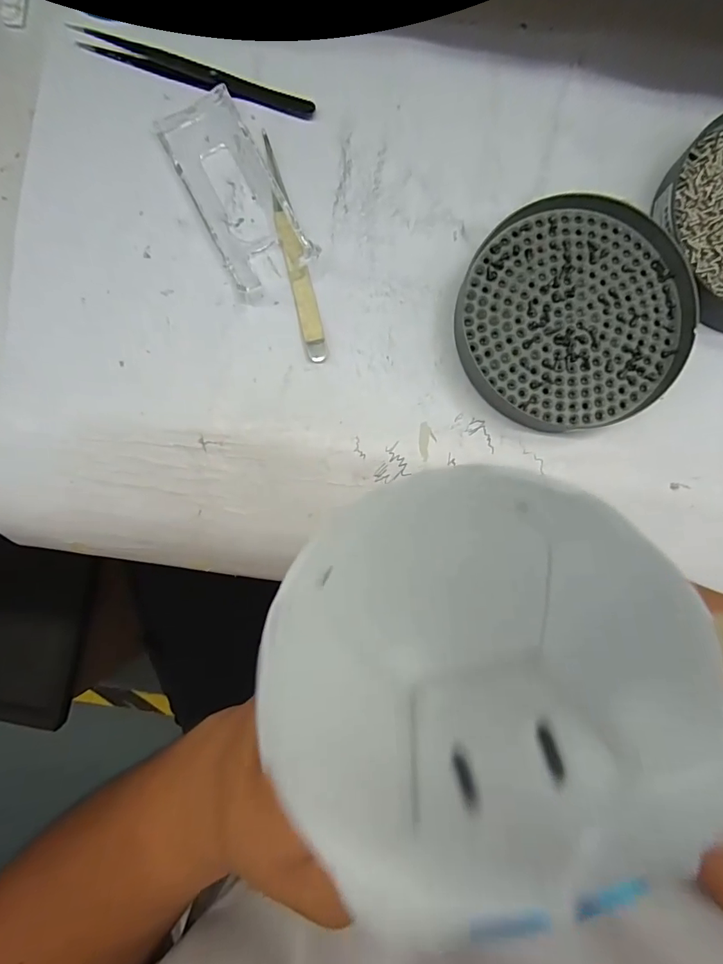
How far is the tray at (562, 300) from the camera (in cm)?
23.4
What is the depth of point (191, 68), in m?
0.242
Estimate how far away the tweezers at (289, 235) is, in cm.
24.4
